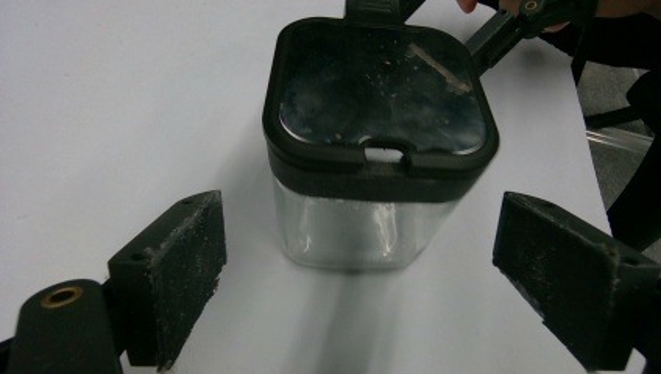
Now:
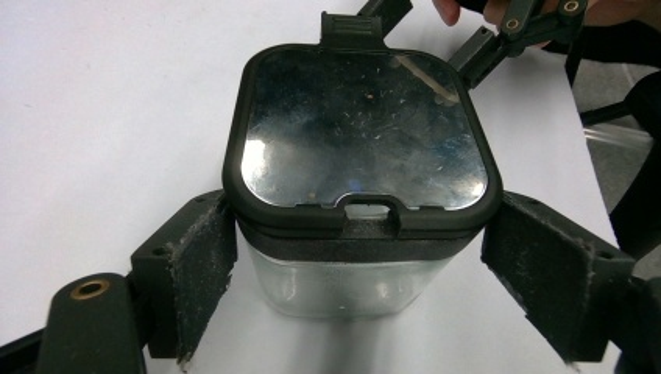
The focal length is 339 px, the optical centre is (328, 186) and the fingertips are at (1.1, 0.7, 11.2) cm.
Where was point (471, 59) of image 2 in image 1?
[490, 39]
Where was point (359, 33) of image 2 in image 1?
[379, 10]
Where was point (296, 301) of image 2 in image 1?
[313, 250]
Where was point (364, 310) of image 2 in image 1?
[372, 264]
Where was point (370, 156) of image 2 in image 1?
[387, 109]
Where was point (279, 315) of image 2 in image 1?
[296, 266]
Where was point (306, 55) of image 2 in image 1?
[333, 27]
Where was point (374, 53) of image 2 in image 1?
[392, 28]
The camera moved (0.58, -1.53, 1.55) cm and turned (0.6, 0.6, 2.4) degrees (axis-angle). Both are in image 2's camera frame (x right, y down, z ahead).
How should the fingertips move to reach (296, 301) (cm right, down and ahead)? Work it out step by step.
Same point in image 1: (313, 250)
Lens distortion: small
Without the rotation = (313, 250) rotated by (-0.6, -0.6, -2.4) degrees = (312, 254)
Disparity in y = 254 - 301 = -47 px
Pixels from centre = 254 - 186 = 68 px
Depth = (focal length · move down - pixels from centre · move ahead) / disparity = (339 · (-1.53) - 68 · 1.55) / (-47) = (-518.67 - 105.4) / (-47) = -624.07 / (-47) = 13.3 cm
Right of the camera = (x - centre x) · depth / focal length = (296 - 328) · 13.3 / 339 = -1.3 cm
Down from the camera = (y - centre y) · depth / focal length = (301 - 186) · 13.3 / 339 = 4.5 cm
From the fingertips = (right, down, depth) - fingertips = (-1.3, 4.5, 13.3) - (1.1, 0.7, 11.2) = (-2.4, 3.8, 2.1) cm
If I closed now, would that point be between the fingertips? no
